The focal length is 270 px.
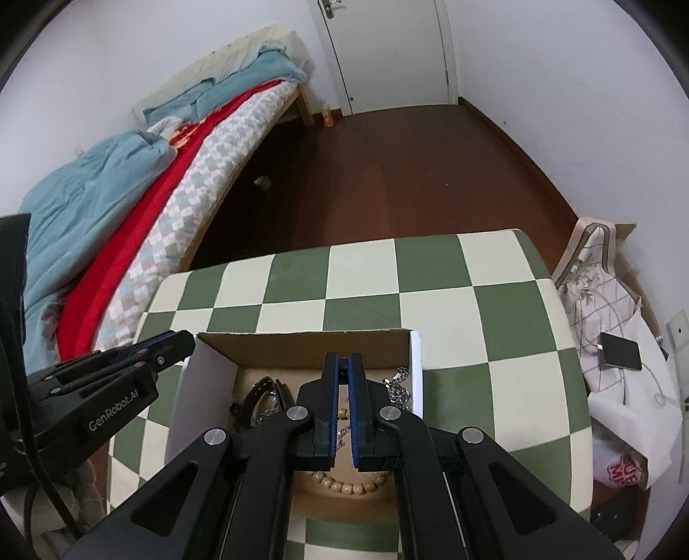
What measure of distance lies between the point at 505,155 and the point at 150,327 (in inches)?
63.88

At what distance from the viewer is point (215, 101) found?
121.6 centimetres

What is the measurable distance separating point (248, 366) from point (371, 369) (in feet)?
0.41

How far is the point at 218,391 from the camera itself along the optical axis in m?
0.22

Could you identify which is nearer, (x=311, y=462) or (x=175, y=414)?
(x=311, y=462)

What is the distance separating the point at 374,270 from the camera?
0.29m

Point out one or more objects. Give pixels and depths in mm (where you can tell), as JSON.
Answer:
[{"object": "phone", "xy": [618, 351]}, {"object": "box", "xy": [302, 340], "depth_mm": 190}, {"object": "bead bracelet", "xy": [349, 487]}, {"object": "black strap", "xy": [259, 390], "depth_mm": 220}]

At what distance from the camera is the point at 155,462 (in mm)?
207

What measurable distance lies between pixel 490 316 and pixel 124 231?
0.73m

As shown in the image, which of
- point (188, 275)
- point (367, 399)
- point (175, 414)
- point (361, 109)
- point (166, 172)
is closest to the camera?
point (367, 399)

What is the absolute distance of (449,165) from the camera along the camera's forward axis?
3.686ft

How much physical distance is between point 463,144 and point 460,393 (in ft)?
4.90

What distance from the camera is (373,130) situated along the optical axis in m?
1.51

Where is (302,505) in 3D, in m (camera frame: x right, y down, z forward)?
(-0.034, 0.179, 0.169)

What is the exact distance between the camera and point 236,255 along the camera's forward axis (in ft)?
3.54

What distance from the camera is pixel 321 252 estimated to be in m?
0.32

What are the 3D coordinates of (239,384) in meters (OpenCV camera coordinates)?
(-0.106, 0.093, 0.246)

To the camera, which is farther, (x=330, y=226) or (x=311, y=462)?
(x=330, y=226)
